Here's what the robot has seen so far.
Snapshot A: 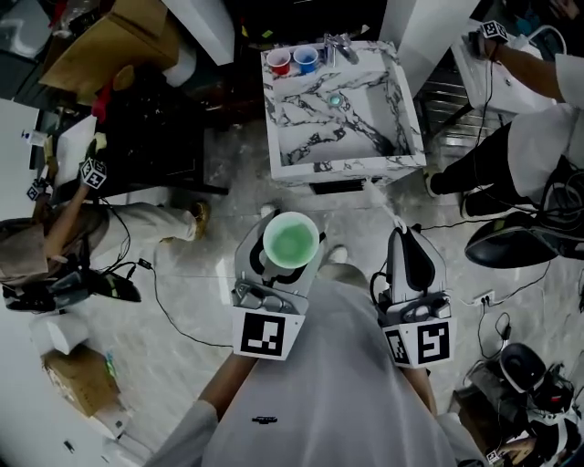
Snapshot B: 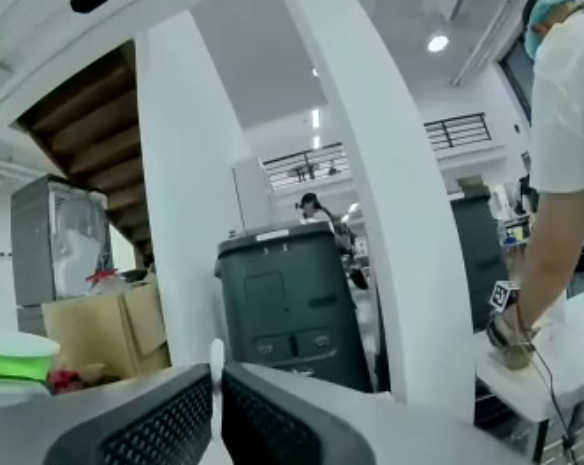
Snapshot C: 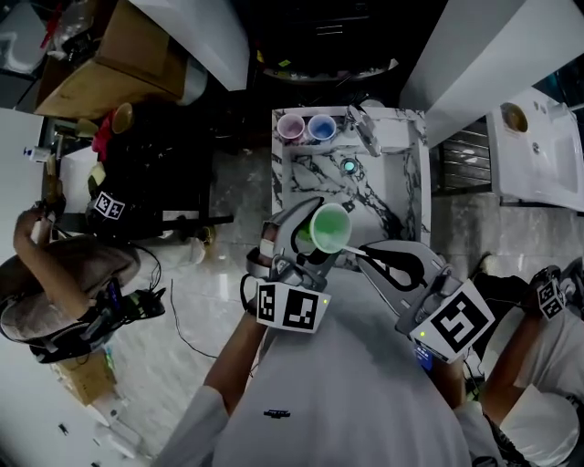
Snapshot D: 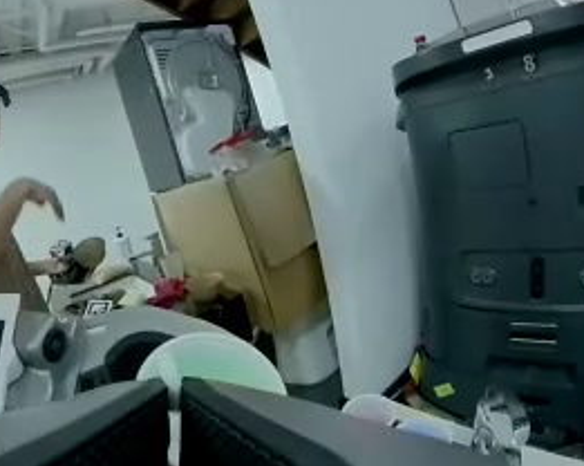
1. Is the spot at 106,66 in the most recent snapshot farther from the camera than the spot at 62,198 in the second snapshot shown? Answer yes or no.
yes
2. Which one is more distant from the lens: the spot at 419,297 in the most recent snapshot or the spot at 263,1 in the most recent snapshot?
the spot at 419,297 in the most recent snapshot
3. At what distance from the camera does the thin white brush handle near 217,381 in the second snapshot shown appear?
around 0.10 meters
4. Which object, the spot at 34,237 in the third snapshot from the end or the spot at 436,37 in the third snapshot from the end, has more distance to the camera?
the spot at 436,37 in the third snapshot from the end
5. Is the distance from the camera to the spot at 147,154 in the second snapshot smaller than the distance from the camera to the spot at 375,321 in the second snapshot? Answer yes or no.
yes
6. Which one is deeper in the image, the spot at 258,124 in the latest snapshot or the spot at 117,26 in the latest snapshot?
the spot at 117,26 in the latest snapshot
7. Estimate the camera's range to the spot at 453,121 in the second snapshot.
around 4.82 meters
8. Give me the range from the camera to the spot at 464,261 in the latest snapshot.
around 0.75 meters
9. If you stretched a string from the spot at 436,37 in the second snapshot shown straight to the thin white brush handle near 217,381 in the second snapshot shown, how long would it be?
around 5.02 meters
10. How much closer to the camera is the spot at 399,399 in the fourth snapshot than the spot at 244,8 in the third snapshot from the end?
1.29 meters
